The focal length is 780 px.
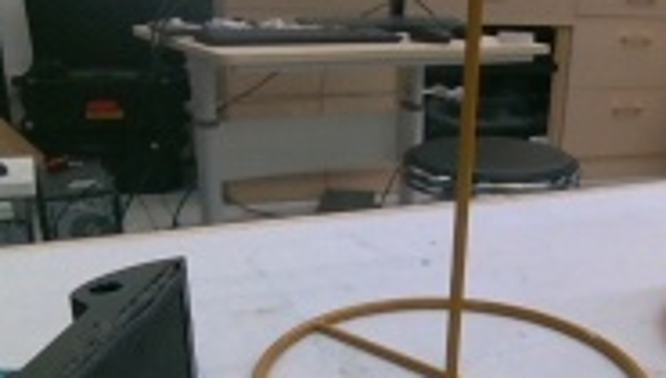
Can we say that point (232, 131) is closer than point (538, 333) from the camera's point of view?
No

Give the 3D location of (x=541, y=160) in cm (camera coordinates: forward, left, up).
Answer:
(139.4, -37.9, 5.2)

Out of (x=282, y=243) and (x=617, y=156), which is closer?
(x=282, y=243)

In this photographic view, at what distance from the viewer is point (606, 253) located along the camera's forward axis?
45.8 centimetres

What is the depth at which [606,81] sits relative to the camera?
9.802 feet

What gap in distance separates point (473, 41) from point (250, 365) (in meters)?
0.161

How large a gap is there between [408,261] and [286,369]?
14.4 centimetres

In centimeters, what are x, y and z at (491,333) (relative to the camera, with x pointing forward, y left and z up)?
(35.4, -7.4, -6.7)

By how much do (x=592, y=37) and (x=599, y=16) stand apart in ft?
0.266

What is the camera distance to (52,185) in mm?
1773

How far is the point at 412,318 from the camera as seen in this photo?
0.372 meters

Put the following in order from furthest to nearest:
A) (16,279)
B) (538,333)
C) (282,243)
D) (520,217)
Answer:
(520,217) > (282,243) > (16,279) > (538,333)

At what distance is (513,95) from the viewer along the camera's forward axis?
296.3cm

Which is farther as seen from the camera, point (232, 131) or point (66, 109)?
point (66, 109)

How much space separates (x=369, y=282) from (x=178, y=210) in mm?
2383

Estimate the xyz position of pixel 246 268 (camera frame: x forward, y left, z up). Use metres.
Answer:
(0.439, 0.047, -0.044)

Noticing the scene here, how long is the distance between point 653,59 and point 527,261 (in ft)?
9.374

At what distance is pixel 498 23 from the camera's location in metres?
2.833

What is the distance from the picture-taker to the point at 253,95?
275.8 centimetres

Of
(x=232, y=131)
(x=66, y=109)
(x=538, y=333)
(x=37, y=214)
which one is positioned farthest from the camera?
(x=66, y=109)

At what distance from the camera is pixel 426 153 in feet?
4.715

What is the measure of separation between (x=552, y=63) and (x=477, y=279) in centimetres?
267.9

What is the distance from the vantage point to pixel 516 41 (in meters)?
1.895
